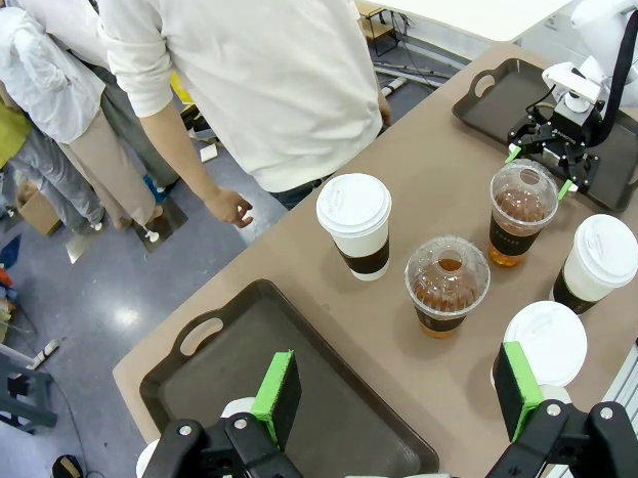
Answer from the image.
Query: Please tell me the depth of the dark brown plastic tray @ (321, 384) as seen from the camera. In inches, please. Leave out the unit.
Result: 19.4
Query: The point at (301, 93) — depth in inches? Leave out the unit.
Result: 23.8
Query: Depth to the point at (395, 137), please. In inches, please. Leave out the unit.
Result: 27.5
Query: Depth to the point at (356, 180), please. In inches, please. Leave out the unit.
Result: 17.6
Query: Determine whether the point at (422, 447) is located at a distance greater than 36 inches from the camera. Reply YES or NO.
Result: NO.
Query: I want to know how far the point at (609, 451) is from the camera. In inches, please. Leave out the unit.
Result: 2.5
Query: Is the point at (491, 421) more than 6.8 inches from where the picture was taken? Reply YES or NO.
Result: YES.
